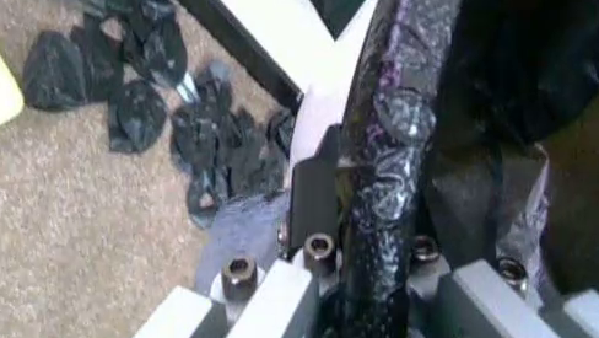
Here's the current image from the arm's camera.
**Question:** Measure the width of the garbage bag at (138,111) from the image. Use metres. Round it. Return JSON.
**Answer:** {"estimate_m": 0.07}

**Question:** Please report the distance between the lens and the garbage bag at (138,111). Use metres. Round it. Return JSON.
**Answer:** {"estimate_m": 0.47}

